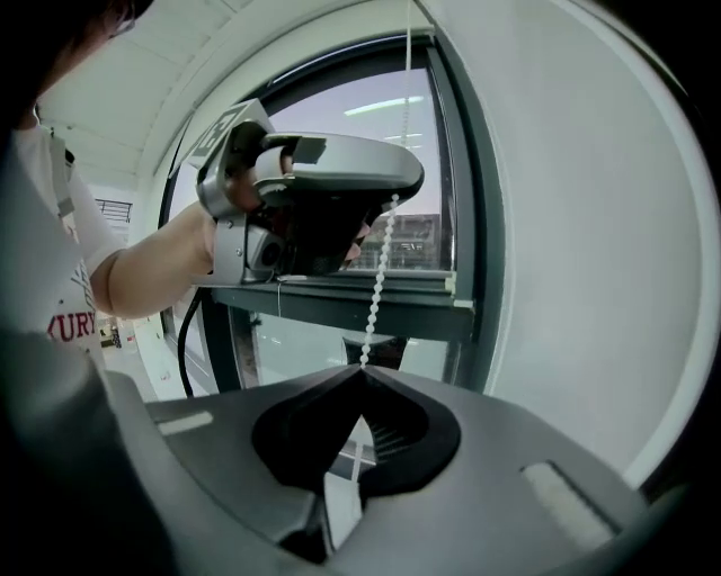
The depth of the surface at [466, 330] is 0.28m.
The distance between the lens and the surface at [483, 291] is 0.24m.
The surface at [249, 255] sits 0.12m from the camera.
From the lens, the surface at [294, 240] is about 0.14m away.
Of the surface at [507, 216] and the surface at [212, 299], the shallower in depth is the surface at [507, 216].
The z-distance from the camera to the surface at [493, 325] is 0.23m.
